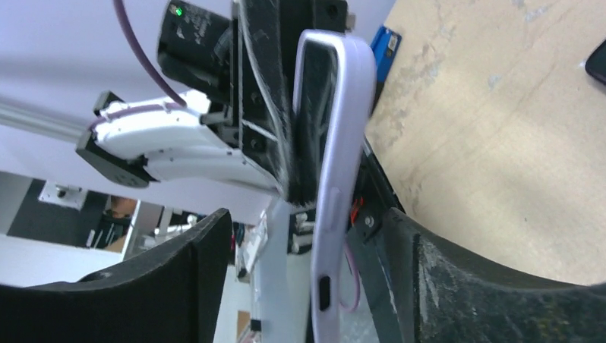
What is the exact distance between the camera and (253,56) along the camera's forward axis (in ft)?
0.604

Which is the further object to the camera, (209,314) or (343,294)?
(343,294)

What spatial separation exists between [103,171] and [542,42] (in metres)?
0.545

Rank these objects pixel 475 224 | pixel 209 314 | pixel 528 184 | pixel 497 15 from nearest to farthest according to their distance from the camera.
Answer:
pixel 209 314, pixel 528 184, pixel 475 224, pixel 497 15

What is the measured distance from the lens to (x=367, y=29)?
65.7cm

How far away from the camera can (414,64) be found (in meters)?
0.490

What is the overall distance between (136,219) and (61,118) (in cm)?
55.0

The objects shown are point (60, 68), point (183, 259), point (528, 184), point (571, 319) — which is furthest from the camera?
point (60, 68)

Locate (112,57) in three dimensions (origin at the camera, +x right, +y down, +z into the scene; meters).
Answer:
(-0.366, -0.220, 0.645)

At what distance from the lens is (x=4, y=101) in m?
0.685

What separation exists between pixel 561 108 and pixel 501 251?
0.131m

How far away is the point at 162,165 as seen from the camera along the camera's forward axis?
0.477m

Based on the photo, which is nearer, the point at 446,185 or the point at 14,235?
the point at 446,185

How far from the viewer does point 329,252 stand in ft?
0.400

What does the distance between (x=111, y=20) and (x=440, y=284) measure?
0.711m

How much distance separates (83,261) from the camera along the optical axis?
2.650 m

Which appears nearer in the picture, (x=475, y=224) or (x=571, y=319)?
(x=571, y=319)

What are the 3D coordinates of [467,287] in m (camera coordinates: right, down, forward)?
(0.035, 0.025, 0.068)

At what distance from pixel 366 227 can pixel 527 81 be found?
0.868 ft

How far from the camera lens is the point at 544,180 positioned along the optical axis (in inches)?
10.46

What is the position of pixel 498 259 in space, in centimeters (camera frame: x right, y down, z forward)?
(17.3, 7.8, 28.4)

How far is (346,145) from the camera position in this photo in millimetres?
109

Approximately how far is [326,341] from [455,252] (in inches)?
3.00
